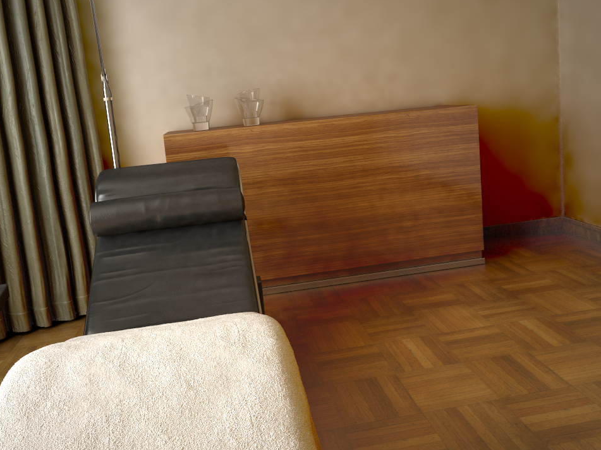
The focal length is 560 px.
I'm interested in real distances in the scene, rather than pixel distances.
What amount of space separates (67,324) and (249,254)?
51.4 inches

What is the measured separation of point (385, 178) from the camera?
2.98m

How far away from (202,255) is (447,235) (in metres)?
1.57

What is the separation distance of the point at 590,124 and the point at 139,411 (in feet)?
10.3

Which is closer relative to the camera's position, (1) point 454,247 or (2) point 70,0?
(2) point 70,0

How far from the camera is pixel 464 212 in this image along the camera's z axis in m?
3.10

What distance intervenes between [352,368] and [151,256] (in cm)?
85

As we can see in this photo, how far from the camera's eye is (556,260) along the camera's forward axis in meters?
3.14

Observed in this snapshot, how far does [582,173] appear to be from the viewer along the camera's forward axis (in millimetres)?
3437

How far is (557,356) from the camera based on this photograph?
2.10 m

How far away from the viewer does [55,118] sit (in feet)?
8.89

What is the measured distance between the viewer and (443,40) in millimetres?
3323

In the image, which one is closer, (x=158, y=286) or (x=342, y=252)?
(x=158, y=286)

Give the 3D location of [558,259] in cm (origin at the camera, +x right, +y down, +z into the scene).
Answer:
(144, 19, 315)

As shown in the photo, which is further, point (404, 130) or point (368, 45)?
point (368, 45)

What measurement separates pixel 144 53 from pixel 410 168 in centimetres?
161

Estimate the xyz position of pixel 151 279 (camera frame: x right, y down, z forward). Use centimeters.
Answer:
(-52, 19, 198)

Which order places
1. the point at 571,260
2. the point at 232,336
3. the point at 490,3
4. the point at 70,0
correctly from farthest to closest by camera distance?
the point at 490,3, the point at 571,260, the point at 70,0, the point at 232,336

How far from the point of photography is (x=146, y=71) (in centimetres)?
308

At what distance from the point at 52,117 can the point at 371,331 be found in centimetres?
183

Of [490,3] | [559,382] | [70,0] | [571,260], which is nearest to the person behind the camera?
[559,382]

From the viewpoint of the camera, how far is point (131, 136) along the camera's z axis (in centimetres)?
314

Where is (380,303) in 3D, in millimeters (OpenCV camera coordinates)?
(389, 380, 2750)
